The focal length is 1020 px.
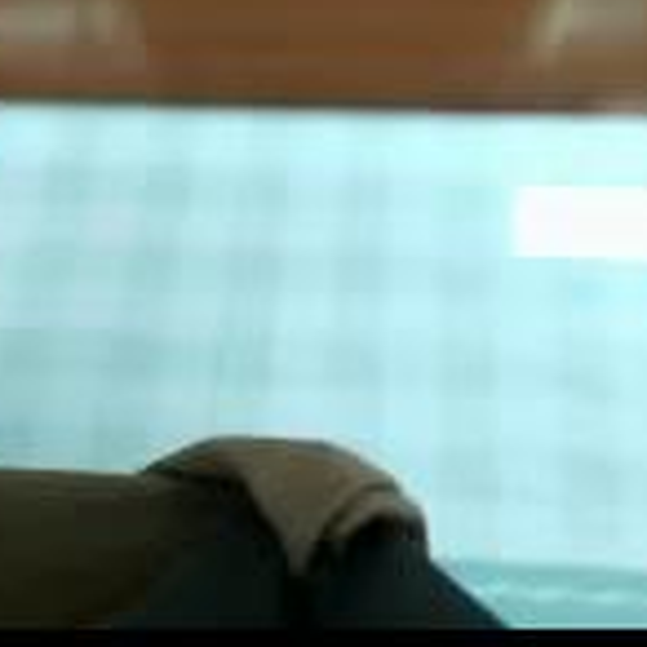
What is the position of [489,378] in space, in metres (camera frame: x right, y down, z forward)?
(0.117, 0.039, 0.717)

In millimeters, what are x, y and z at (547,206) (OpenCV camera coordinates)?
(173, -91, 792)

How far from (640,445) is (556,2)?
0.335 metres

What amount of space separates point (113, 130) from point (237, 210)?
0.139 metres

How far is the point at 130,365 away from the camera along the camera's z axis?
0.732 m

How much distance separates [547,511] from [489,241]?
218 millimetres

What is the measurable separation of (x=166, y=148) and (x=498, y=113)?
0.903 feet

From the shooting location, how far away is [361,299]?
2.481 feet

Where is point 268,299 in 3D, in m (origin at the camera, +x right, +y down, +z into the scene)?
(-0.041, -0.018, 0.758)

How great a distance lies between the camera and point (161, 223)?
0.798m

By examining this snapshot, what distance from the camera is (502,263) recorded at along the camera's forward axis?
769 mm

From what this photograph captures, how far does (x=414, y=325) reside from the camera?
743mm

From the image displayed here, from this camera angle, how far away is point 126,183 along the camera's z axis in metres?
0.820

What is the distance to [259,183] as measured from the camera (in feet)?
2.674

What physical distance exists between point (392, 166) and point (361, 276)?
108 millimetres

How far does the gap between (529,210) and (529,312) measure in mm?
92

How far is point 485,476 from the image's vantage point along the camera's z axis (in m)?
0.679

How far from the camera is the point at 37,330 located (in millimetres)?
750
